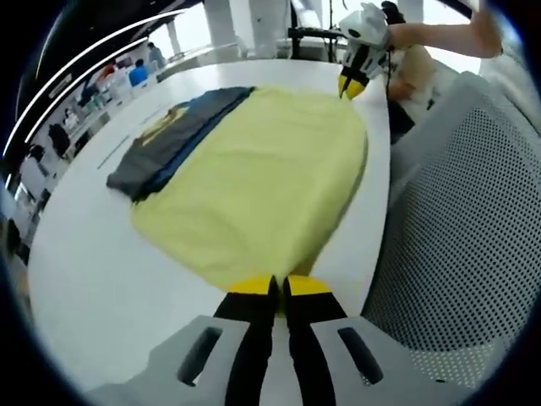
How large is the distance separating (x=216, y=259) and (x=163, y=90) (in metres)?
0.810

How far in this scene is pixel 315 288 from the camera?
9.2 cm

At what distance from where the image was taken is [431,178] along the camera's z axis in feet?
0.402

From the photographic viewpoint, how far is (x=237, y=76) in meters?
0.450

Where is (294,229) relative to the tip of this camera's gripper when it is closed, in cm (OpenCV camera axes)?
(1.7, -2.6, 2.5)

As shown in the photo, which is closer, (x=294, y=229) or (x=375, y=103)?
(x=294, y=229)

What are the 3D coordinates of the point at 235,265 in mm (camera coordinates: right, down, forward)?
(-35, 54, 140)

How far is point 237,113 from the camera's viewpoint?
28.5 cm

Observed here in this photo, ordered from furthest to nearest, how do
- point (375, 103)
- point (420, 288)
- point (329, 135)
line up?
point (375, 103), point (329, 135), point (420, 288)

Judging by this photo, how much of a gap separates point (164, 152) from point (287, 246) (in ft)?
0.790

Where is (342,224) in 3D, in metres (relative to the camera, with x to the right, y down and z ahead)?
(0.058, 0.021, 0.152)

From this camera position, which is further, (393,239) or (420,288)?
(393,239)

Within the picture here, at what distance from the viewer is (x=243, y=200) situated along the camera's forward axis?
0.581 ft

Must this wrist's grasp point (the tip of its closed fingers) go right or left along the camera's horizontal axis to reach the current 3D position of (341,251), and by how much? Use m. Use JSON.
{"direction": "right", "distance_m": 0.056}

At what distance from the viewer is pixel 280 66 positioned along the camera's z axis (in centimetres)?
48.4

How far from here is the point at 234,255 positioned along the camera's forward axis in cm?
14.5

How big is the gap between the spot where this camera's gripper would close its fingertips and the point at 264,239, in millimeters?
33

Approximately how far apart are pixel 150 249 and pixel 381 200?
250mm

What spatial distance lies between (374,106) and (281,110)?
0.184 m

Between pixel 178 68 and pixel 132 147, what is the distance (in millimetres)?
2594

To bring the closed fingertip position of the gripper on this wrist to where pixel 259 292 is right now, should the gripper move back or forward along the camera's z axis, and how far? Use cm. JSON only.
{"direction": "back", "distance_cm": 3.7}

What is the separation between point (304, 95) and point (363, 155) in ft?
0.648

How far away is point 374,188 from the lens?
17.1cm

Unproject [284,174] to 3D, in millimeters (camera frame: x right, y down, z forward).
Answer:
(7, -28, 192)

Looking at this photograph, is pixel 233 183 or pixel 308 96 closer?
pixel 233 183

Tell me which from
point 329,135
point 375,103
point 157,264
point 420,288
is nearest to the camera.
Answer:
point 420,288

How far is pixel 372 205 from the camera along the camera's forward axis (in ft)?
0.525
